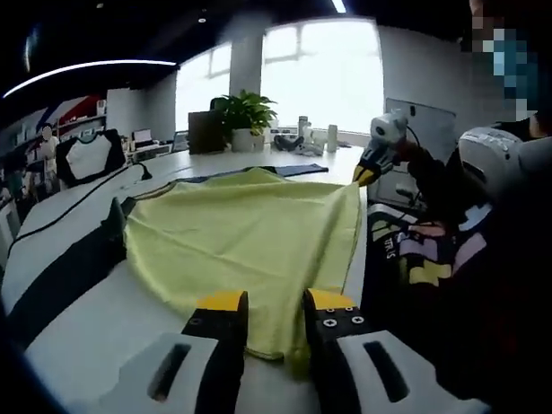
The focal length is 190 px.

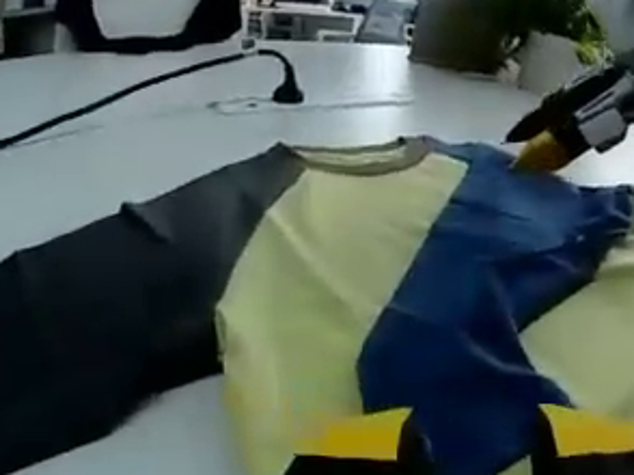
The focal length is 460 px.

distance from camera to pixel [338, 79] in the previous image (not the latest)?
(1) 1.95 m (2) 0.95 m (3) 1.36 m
(1)
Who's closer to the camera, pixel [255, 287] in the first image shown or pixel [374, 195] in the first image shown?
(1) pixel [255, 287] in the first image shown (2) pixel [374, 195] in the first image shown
(1)
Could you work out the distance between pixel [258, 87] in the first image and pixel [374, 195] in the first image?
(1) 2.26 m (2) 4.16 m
(1)
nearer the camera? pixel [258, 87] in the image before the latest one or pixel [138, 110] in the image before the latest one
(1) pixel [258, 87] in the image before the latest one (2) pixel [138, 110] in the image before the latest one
(1)
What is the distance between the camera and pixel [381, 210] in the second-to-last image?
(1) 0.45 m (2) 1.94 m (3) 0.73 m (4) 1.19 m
(1)
